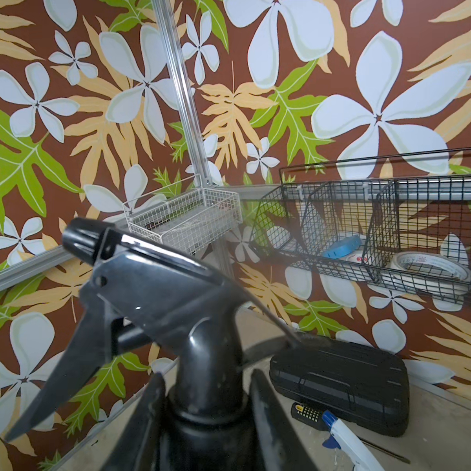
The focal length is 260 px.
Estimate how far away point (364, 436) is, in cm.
47.6
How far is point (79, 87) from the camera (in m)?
0.580
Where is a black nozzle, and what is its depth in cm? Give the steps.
Pixel: (84, 232)
Edges: (74, 255), (93, 219)
Size in the image = sqrt((93 - 74)^2 + (255 - 219)^2) = 41 px
True size ≈ 1.7 cm
Distance from the camera = focal length * true size / size in the image = 260 * 1.7 / 41 = 10.8 cm
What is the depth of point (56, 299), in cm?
59.2
